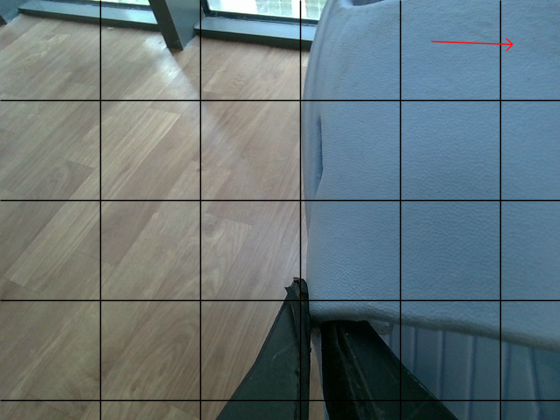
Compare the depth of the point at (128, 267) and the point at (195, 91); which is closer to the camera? the point at (128, 267)
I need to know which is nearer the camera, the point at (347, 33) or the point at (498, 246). the point at (498, 246)
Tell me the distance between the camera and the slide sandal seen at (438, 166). 7.1cm
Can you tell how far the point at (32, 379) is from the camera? 59.8cm
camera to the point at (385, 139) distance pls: 7.7cm
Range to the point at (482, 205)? 6.7cm
